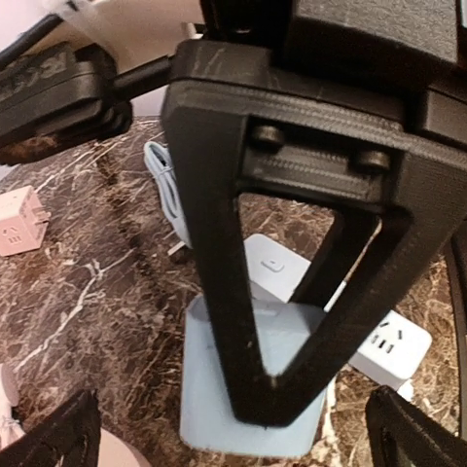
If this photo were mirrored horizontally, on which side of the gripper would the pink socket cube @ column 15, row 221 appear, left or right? Right
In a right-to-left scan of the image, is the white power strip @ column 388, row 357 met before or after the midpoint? Before
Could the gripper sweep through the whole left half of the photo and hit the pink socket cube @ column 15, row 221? Yes
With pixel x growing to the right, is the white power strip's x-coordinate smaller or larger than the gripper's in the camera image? Larger
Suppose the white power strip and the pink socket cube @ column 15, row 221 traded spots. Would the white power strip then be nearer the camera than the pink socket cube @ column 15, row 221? No
